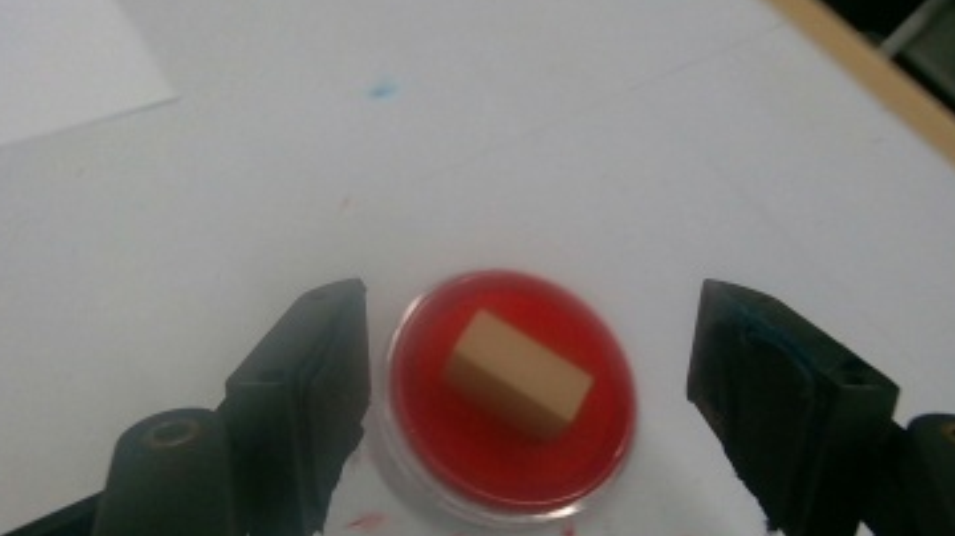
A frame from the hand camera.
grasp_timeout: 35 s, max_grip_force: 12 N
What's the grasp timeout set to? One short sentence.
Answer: The grasp timeout is set to 35 s.
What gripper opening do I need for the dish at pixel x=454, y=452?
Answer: roughly 7.4 centimetres
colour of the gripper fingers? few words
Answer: Black or very dark grey
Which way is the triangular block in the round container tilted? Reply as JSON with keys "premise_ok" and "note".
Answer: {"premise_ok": false, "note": "The block in the round container is rectangular, not triangular."}
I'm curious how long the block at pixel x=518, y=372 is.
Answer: roughly 3.5 centimetres
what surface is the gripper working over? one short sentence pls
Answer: It's over a white tabletop with a few stains on it.
